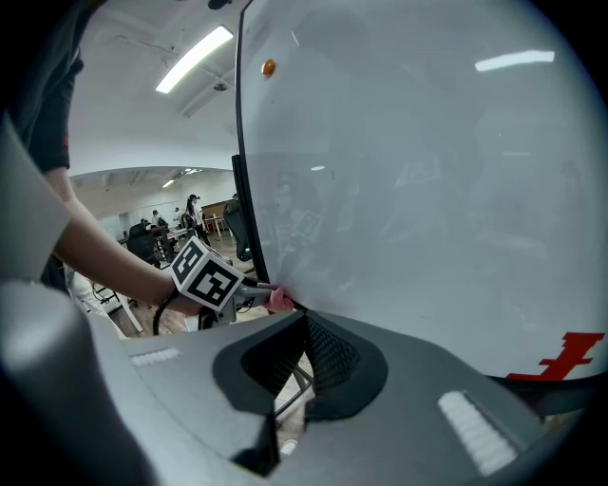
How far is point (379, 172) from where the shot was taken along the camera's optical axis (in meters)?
0.12

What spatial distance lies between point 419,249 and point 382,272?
0.158 ft

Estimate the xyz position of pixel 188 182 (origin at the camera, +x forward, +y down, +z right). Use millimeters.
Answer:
(3364, -1757, -3458)

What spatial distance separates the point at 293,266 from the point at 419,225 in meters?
0.21

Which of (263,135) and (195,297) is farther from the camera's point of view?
(263,135)

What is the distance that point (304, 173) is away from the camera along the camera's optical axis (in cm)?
18.0

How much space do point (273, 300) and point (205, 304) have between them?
0.504 ft

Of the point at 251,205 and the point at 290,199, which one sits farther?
the point at 251,205

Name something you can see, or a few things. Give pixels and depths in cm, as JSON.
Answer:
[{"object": "cloth", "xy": [280, 300], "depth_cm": 30.5}]

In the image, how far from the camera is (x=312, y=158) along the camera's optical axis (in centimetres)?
16.4

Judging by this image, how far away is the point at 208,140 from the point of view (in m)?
2.48

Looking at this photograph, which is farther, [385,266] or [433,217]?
[385,266]

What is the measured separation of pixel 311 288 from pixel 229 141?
4.15 meters

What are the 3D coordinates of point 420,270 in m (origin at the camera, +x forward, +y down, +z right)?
(0.117, 0.027, 0.112)

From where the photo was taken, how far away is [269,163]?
0.22m

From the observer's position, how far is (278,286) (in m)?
0.32

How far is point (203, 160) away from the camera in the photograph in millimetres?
2663

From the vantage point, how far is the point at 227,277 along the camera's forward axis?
185 millimetres
